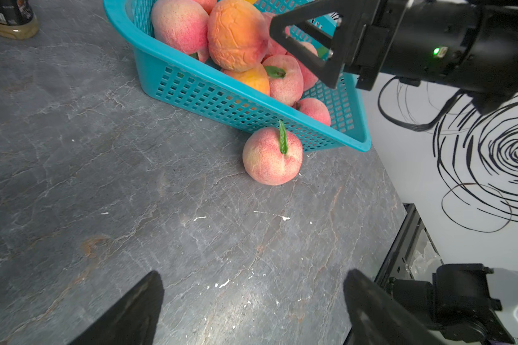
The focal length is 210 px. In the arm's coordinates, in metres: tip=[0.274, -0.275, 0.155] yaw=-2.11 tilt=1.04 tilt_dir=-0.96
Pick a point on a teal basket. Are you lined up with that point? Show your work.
Teal basket: pixel (177, 79)
Where the gripper would land if lowered vertically: (166, 271)
Offset right in the picture ≈ -0.034 m (as if seen from straight overhead; perspective puts the point's pixel right of the landing spot)
Offset up in the picture ≈ 0.162 m
Picture right, in the arm's axes = (cos(yaw), sin(yaw)) = (cos(-2.11), sin(-2.11)) = (-0.513, -0.858)
Picture up, in the arm's axes = (-sin(yaw), cos(yaw)) = (0.858, -0.513)
Move = offset right × picture right + offset up × picture up = -0.034 × (-0.513, -0.858) + 0.162 × (0.858, -0.513) = (0.156, -0.054) m
New position = tip + move = (0.274, -0.275) + (0.156, -0.054) = (0.430, -0.329) m
Distance to move = √(0.156² + (-0.054)²) = 0.165 m
Lined up (within 0.02 m)? 0.165 ≥ 0.02, so no
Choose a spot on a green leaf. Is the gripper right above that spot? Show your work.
Green leaf: pixel (282, 127)
Where the gripper would land if lowered vertically: (166, 271)
Offset right in the picture ≈ 0.093 m
Offset up in the picture ≈ 0.150 m
Picture right, in the arm's axes = (cos(yaw), sin(yaw)) = (cos(-2.11), sin(-2.11)) = (-0.513, -0.858)
Picture up, in the arm's axes = (-sin(yaw), cos(yaw)) = (0.858, -0.513)
Move = offset right × picture right + offset up × picture up = 0.093 × (-0.513, -0.858) + 0.150 × (0.858, -0.513) = (0.081, -0.157) m
New position = tip + move = (0.274, -0.275) + (0.081, -0.157) = (0.355, -0.432) m
Distance to move = √(0.081² + (-0.157)²) = 0.177 m
Lined up (within 0.02 m)? 0.177 ≥ 0.02, so no
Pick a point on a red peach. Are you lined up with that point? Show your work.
Red peach: pixel (272, 167)
Where the gripper would land if lowered vertically: (166, 271)
Offset right in the picture ≈ 0.090 m
Offset up in the picture ≈ 0.105 m
Picture right, in the arm's axes = (cos(yaw), sin(yaw)) = (cos(-2.11), sin(-2.11)) = (-0.513, -0.858)
Picture up, in the arm's axes = (-sin(yaw), cos(yaw)) = (0.858, -0.513)
Move = offset right × picture right + offset up × picture up = 0.090 × (-0.513, -0.858) + 0.105 × (0.858, -0.513) = (0.044, -0.131) m
New position = tip + move = (0.274, -0.275) + (0.044, -0.131) = (0.318, -0.406) m
Distance to move = √(0.044² + (-0.131)²) = 0.138 m
Lined up (within 0.02 m)? 0.138 ≥ 0.02, so no
